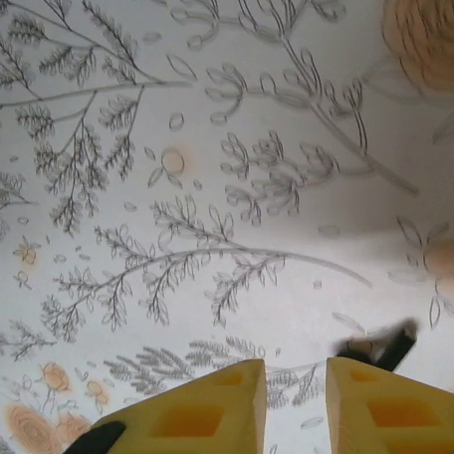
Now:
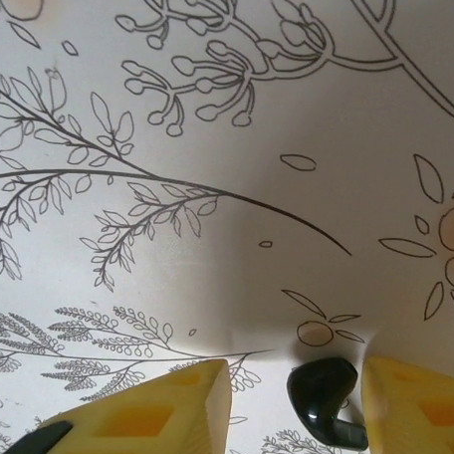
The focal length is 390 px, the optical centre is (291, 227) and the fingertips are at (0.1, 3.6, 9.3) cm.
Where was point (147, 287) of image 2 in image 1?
[247, 322]
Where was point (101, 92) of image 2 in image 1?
[214, 204]
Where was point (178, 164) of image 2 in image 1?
[260, 240]
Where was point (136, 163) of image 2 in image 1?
[236, 242]
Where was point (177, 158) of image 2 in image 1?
[259, 237]
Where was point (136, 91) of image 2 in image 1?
[233, 202]
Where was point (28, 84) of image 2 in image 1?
[175, 205]
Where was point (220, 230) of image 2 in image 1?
[288, 278]
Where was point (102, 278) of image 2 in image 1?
[218, 318]
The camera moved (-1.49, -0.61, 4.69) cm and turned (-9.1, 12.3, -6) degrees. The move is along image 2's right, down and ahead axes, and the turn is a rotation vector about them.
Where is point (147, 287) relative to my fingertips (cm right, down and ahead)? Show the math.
Same point in image 1: (247, 322)
Lens distortion: small
With the camera's turn undone = (247, 322) rotated by (9.1, -12.3, 6) degrees = (154, 252)
Disparity in y = 252 - 287 = -35 px
Pixels from centre = 252 - 227 = 25 px
Depth = (focal length · move down - pixels from centre · move ahead) / disparity = (390 · (-0.61) - 25 · 4.69) / (-35) = (-237.9 - 117.25) / (-35) = -355.15 / (-35) = 10.1 cm
Right of the camera = (x - centre x) · depth / focal length = (147 - 291) · 10.1 / 390 = -3.7 cm
Down from the camera = (y - centre y) · depth / focal length = (287 - 227) · 10.1 / 390 = 1.6 cm
Offset = (right, down, depth) - fingertips = (-3.7, 1.6, 10.1) - (0.1, 3.6, 9.3) = (-3.8, -2.0, 0.8) cm
Would closing now pinch that exact spot? no
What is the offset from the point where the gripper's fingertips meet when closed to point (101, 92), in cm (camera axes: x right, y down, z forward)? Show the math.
Same point in image 1: (214, 204)
Lens distortion: small
With the camera's turn undone = (214, 204) rotated by (9.1, -12.3, 6) degrees = (125, 123)
Disparity in y = 123 - 92 = 31 px
Pixels from centre = 123 - 227 = -104 px
Depth = (focal length · move down - pixels from centre · move ahead) / disparity = (390 · (-0.61) - (-104) · 4.69) / 31 = (-237.9 - (-487.76)) / 31 = 249.86 / 31 = 8.1 cm
Right of the camera = (x - centre x) · depth / focal length = (101 - 291) · 8.1 / 390 = -3.9 cm
Down from the camera = (y - centre y) · depth / focal length = (92 - 227) · 8.1 / 390 = -2.8 cm
Offset = (right, down, depth) - fingertips = (-3.9, -2.8, 8.1) - (0.1, 3.6, 9.3) = (-4.0, -6.4, -1.2) cm
Would closing now pinch that exact spot? no
